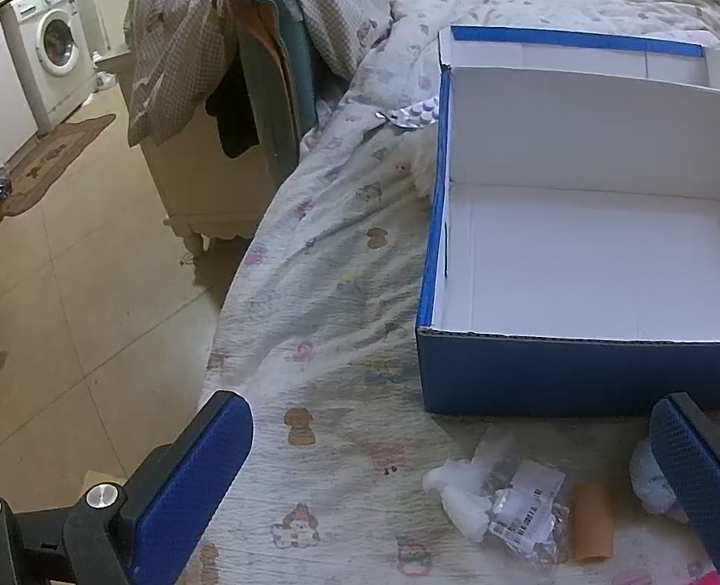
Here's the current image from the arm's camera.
### Locate the open blue box with one point.
(643,377)

### How far would I have to move to get from the tiled floor seen at (69,284) to the point at (252,158) in a straight line? Give it in inches.
31.7 inches.

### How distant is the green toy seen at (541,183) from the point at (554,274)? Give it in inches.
I don't see the green toy anywhere in the frame.

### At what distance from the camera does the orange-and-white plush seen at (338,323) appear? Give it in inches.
I don't see an orange-and-white plush.

